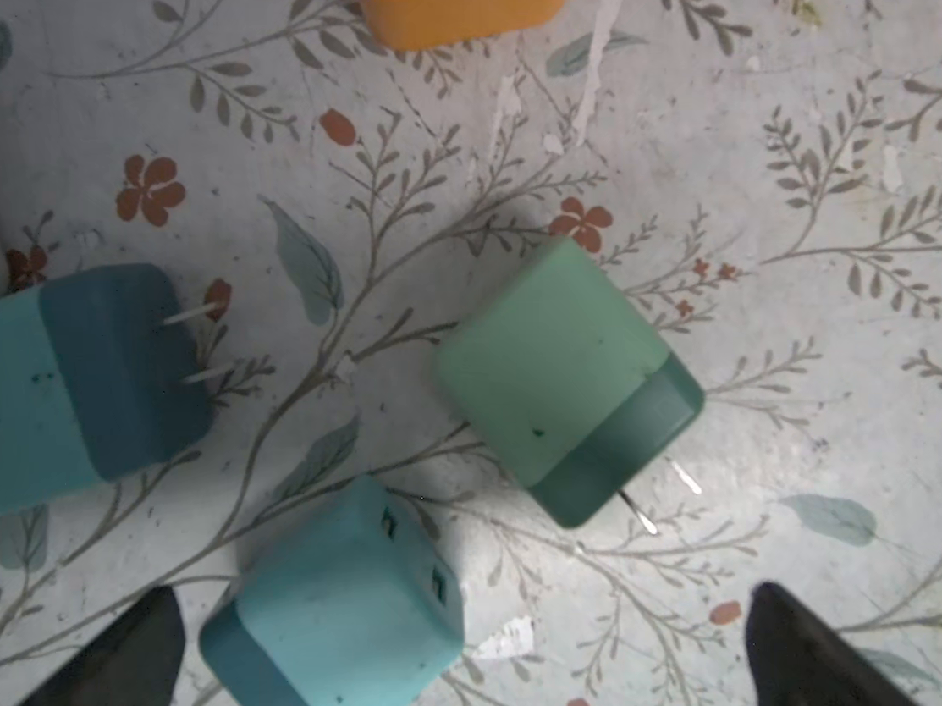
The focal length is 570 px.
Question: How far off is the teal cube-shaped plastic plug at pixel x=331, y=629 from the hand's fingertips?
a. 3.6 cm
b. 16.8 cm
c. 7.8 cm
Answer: a.

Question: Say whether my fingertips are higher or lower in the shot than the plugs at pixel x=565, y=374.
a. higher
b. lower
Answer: b.

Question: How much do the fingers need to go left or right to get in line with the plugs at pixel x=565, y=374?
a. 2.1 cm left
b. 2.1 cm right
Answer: b.

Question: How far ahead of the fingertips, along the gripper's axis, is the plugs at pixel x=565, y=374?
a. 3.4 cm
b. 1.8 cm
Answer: a.

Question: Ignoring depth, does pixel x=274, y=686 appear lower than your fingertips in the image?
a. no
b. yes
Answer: b.

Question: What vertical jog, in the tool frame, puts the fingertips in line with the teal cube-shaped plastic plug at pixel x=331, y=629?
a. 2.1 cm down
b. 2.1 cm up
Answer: a.

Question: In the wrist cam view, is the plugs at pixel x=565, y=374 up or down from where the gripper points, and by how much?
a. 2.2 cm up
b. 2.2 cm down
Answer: a.

